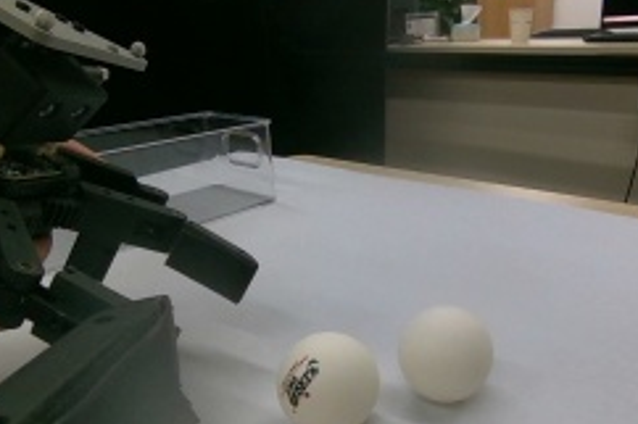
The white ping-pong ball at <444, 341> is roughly 3.7 centimetres across.
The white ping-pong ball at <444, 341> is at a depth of 22.4 centimetres.
